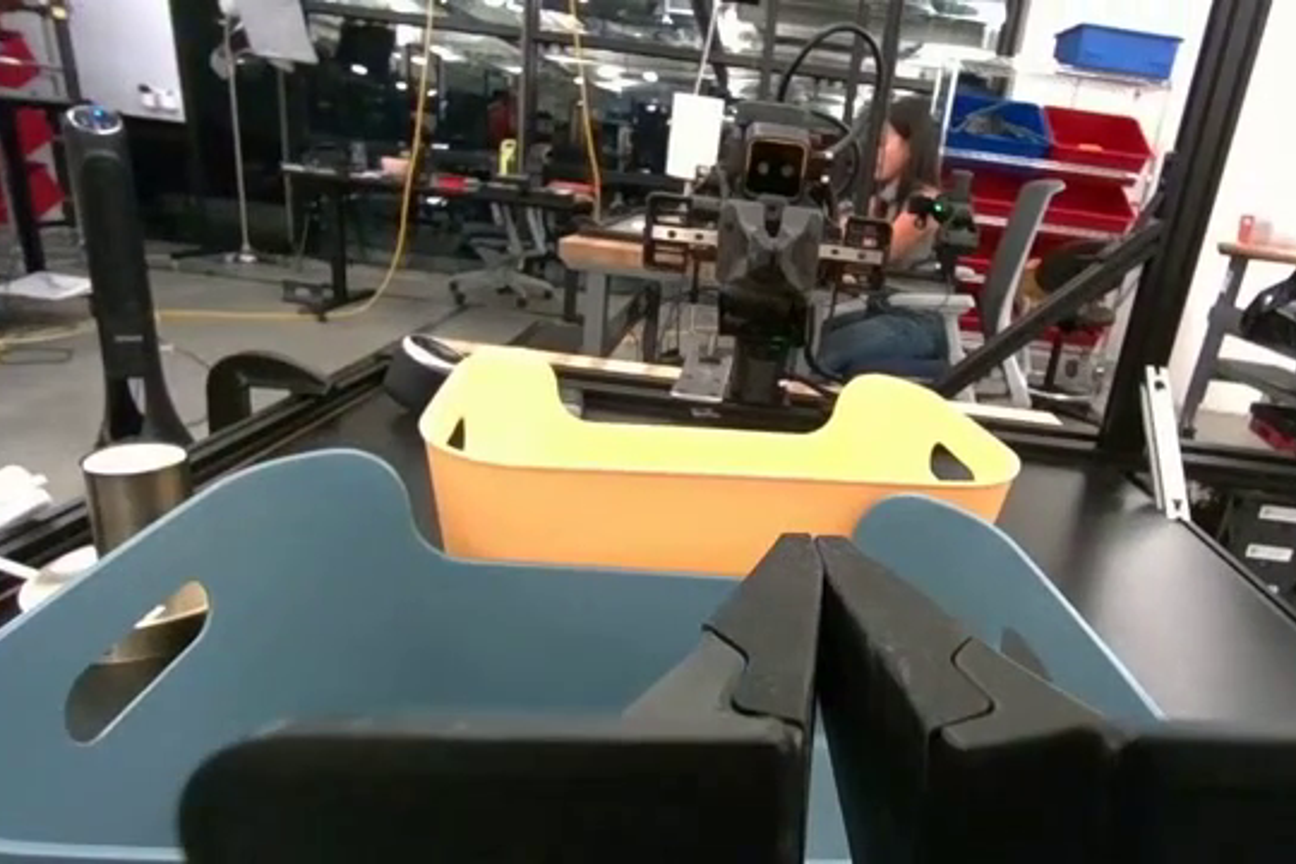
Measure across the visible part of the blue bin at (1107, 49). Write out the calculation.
Real size ≈ 51.1 cm
Opposite edges: (1056, 41), (1175, 59)
Apparent size = √((1175 - 1056)² + (59 - 41)²) = 120 px
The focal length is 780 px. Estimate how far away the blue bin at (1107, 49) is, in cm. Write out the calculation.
Depth = focal length · real size / apparent size = 780 · 51.1 / 120 = 332.1 cm
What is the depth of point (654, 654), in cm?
34.7
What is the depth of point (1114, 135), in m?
3.258
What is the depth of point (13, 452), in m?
2.411
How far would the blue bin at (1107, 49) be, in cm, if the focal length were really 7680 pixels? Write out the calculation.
Depth = focal length · real size / apparent size = 7680 · 51.1 / 120 = 3270.4 cm
